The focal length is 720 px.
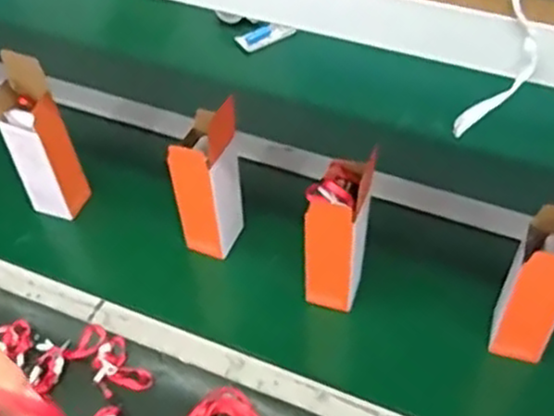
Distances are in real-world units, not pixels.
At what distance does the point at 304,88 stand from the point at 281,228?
1.287 feet

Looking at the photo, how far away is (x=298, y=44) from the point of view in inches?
50.23

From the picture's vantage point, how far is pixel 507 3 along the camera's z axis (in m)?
0.408

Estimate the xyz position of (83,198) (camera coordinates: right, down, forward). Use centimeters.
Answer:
(-27.8, -1.3, 103.6)

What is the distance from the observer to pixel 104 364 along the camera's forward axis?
2.854 feet

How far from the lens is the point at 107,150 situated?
1103 mm

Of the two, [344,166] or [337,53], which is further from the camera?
[337,53]

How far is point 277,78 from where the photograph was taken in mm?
1309

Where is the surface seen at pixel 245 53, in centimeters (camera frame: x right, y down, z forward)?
(-5.7, -27.5, 129.2)

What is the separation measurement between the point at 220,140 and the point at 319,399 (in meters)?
0.322

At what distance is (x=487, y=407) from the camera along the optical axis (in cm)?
95.3

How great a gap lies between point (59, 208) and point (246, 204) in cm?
26.8

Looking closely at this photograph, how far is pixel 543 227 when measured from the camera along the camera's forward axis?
771 millimetres

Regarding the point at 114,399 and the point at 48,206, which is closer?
the point at 114,399

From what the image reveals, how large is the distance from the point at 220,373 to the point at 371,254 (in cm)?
25.3

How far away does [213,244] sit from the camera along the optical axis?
0.961m

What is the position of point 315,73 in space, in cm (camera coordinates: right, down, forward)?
(6.8, -23.7, 128.8)

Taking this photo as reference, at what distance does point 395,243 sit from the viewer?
3.099 ft

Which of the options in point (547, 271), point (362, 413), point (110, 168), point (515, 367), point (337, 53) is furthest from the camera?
point (337, 53)

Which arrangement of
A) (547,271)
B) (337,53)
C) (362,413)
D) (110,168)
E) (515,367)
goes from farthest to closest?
1. (337,53)
2. (110,168)
3. (515,367)
4. (362,413)
5. (547,271)

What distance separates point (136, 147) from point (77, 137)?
0.109 m

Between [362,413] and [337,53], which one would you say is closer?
[362,413]

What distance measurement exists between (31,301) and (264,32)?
0.620 m
